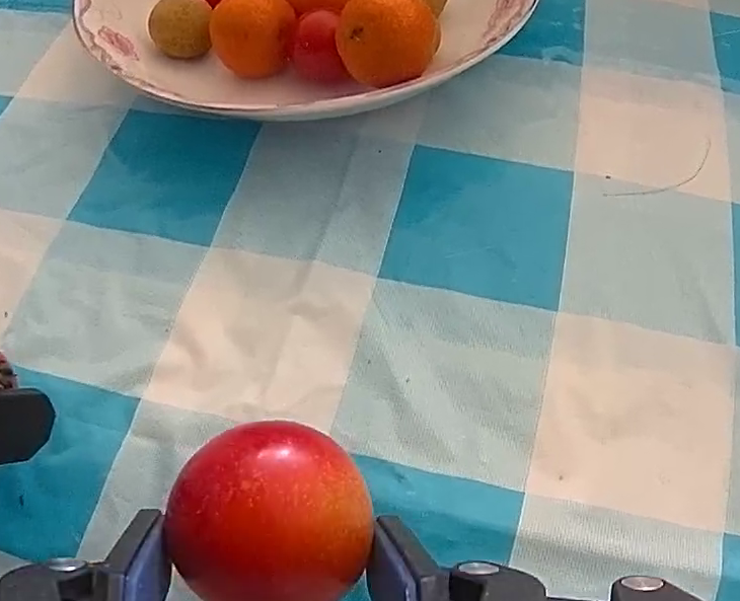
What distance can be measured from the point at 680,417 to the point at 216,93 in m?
0.19

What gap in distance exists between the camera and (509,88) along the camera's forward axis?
0.27m

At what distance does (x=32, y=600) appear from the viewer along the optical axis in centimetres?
7.9

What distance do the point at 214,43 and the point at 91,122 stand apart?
0.192 ft

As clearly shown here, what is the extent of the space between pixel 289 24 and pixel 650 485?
0.620ft

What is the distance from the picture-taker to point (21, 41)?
30.2cm

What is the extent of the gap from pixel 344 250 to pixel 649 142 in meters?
0.12

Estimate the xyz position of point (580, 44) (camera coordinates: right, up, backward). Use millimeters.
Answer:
(86, 102, -282)

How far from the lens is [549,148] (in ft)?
0.83

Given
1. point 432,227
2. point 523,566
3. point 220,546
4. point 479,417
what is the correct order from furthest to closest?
point 432,227 > point 479,417 > point 523,566 > point 220,546

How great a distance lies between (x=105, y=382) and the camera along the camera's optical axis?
0.696 feet

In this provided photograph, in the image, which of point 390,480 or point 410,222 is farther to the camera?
point 410,222

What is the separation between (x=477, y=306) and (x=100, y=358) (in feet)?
0.37

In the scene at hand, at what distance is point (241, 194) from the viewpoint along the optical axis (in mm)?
250

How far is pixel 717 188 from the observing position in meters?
0.24

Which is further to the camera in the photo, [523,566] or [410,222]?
[410,222]

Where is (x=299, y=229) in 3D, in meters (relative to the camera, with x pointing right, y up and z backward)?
(-0.022, 0.023, -0.240)

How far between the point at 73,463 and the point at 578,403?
5.60 inches

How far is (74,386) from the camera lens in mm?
212

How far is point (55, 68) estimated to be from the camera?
0.953ft

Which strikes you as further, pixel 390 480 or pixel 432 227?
pixel 432 227

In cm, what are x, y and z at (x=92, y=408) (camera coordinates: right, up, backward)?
(-8.0, -3.1, -20.8)

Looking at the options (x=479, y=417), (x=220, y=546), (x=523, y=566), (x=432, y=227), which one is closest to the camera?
(x=220, y=546)
